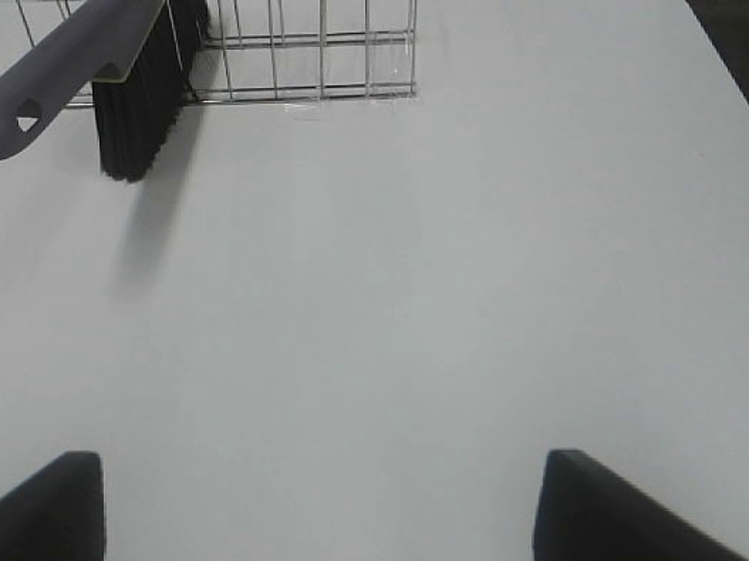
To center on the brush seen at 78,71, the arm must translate left.
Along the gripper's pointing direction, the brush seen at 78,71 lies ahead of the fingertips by 328 millimetres.
